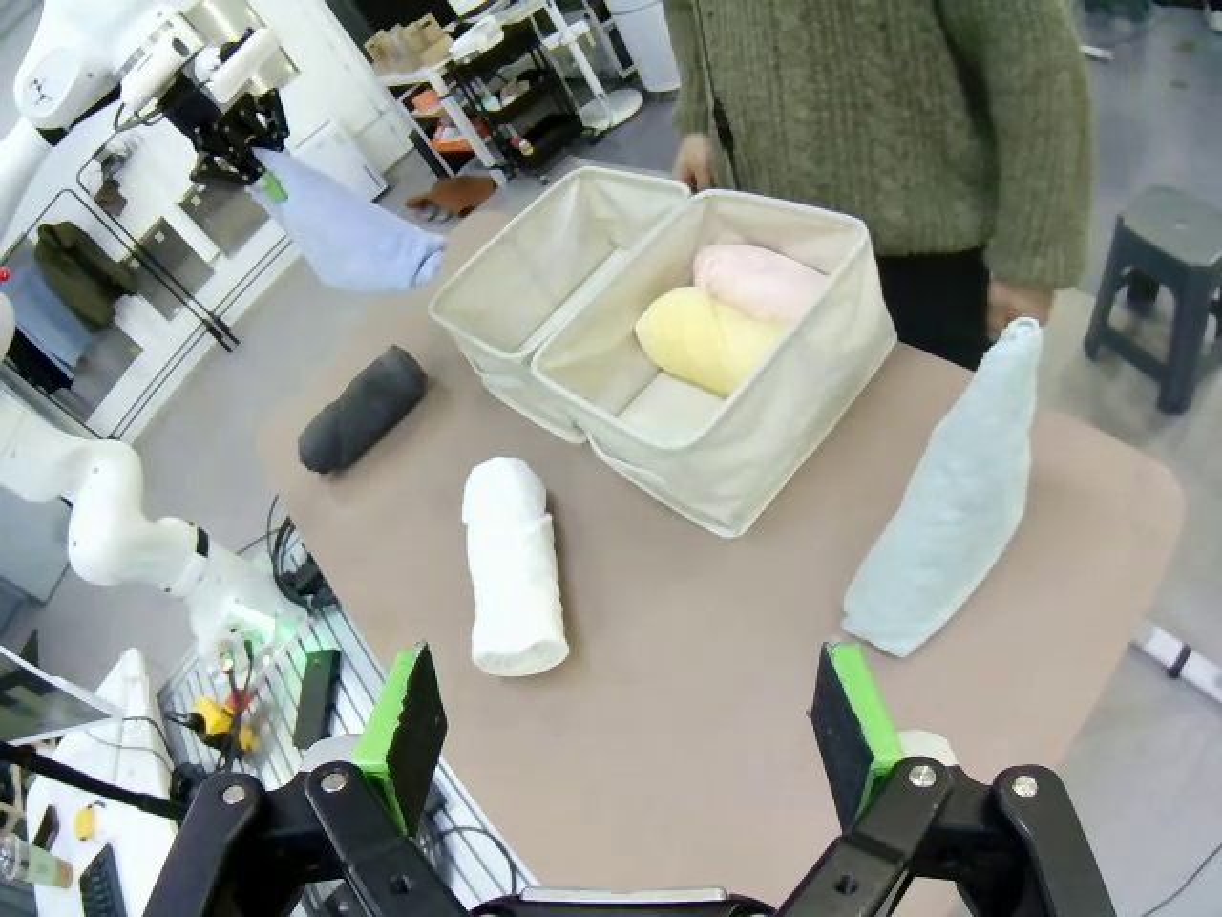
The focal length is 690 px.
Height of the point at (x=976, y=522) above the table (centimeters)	8
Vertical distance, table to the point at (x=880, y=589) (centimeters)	5
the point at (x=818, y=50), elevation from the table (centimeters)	25
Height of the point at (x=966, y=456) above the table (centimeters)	14
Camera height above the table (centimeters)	53
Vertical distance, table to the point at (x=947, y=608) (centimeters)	2
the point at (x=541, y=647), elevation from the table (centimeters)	6
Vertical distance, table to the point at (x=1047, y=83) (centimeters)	25
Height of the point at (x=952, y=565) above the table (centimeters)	6
